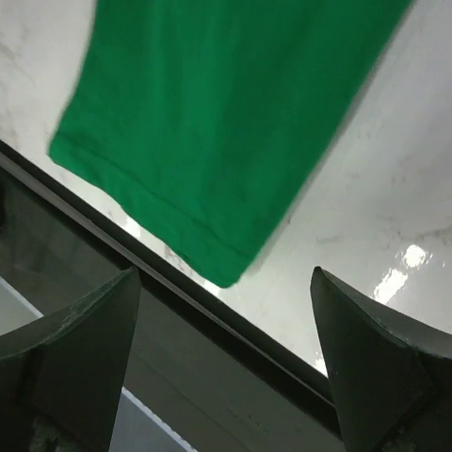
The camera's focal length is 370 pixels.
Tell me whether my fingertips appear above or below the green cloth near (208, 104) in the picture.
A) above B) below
B) below
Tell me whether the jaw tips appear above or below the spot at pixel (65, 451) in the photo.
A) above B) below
A) above
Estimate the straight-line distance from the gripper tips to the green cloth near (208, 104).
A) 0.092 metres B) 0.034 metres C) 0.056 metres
A) 0.092 metres
